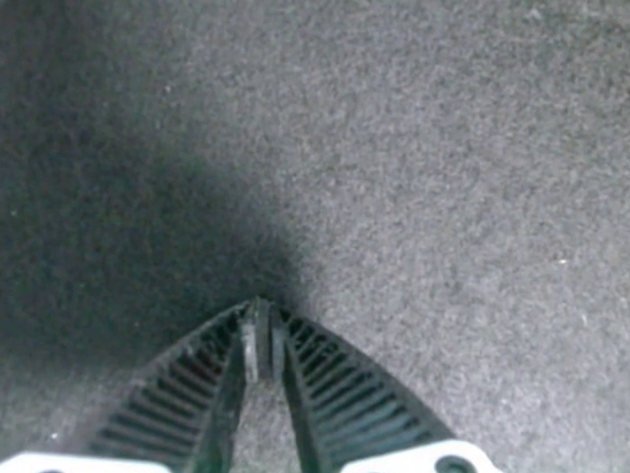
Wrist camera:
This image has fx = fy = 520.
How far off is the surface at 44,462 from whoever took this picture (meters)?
~0.075 m
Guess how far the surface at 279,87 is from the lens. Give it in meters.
~0.121 m
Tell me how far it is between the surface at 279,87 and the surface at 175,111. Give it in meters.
~0.025 m
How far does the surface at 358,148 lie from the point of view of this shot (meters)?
~0.124 m
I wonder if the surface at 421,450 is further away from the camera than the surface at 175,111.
no
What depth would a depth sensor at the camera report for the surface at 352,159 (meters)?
~0.125 m
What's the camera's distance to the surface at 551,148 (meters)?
~0.130 m
